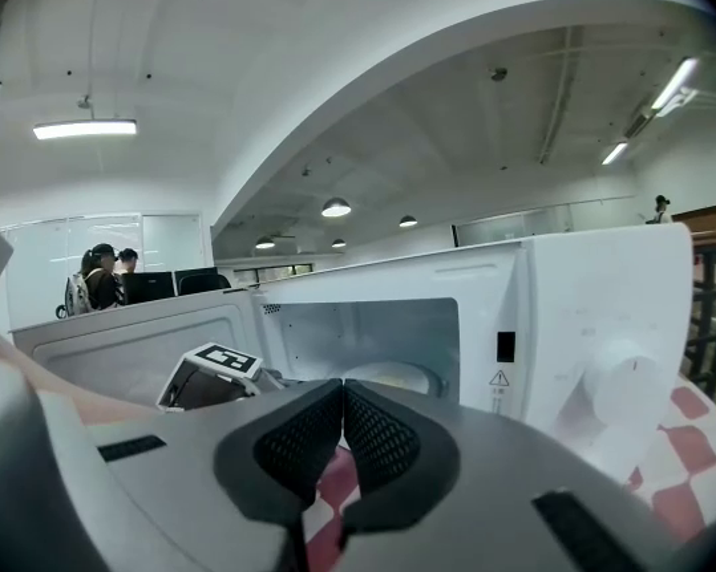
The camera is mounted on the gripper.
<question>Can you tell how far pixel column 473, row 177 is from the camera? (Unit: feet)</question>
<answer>15.4 ft.</answer>
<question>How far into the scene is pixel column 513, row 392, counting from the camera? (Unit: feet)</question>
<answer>0.4 ft.</answer>
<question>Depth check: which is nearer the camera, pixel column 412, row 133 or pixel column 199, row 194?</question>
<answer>Pixel column 199, row 194.</answer>
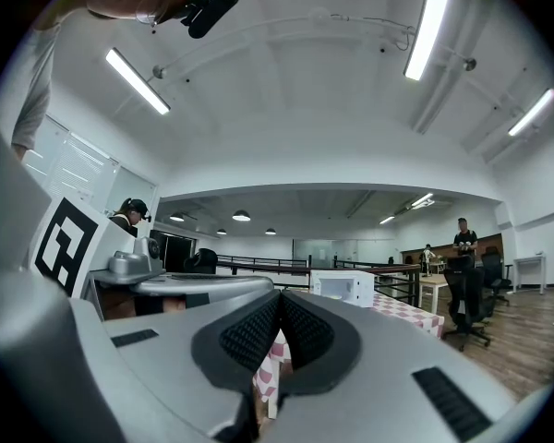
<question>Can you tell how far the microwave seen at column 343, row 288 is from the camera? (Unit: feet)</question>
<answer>3.6 ft.</answer>
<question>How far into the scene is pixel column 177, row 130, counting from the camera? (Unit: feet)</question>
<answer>8.5 ft.</answer>
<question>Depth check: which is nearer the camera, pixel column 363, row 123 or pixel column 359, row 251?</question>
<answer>Pixel column 363, row 123.</answer>
